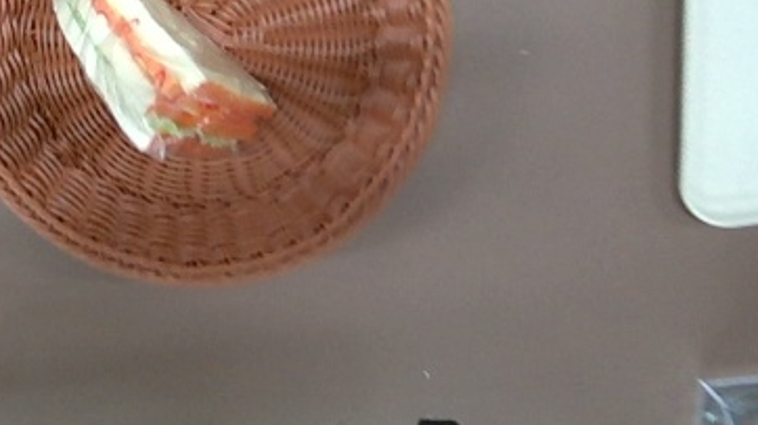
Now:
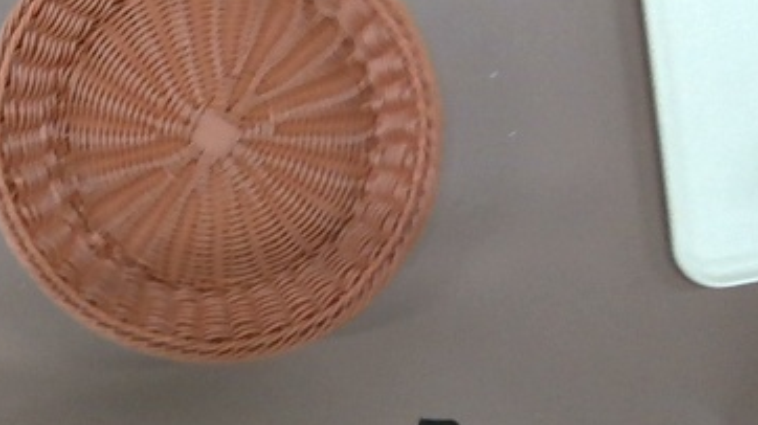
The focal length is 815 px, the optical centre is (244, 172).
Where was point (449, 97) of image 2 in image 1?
[459, 9]
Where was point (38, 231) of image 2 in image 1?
[0, 139]
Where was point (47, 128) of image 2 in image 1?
[10, 24]
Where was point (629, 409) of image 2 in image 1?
[612, 341]
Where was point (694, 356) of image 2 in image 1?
[685, 293]
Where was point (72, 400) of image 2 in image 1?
[38, 310]
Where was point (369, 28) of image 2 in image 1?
out of view
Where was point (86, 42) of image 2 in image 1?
out of view
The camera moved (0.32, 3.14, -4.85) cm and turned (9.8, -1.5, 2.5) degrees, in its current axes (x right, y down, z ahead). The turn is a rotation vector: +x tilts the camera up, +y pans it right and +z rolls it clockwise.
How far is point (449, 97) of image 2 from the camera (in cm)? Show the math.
Match in image 1: (459, 9)
Lens distortion: small
With the camera's turn undone = (459, 9) rotated by (-9.8, 1.5, -2.5) degrees = (473, 140)
Shift in y = 140 - 97 = 43 px
Pixels from centre = 140 - 172 = -32 px
Depth = (focal length × move down - pixels from centre × move ahead) / shift = (815 × 3.14 - (-32) × (-4.85)) / 43 = (2559.1 - 155.2) / 43 = 2403.9 / 43 = 55.9 cm
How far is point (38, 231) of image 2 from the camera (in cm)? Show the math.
Match in image 1: (0, 139)
Lens distortion: small
With the camera's turn undone = (0, 139) rotated by (-9.8, 1.5, -2.5) degrees = (23, 289)
Shift in y = 289 - 231 = 58 px
Pixels from centre = 289 - 172 = 117 px
Depth = (focal length × move down - pixels from centre × move ahead) / shift = (815 × 3.14 - 117 × (-4.85)) / 58 = (2559.1 - (-567.45)) / 58 = 3126.55 / 58 = 53.9 cm
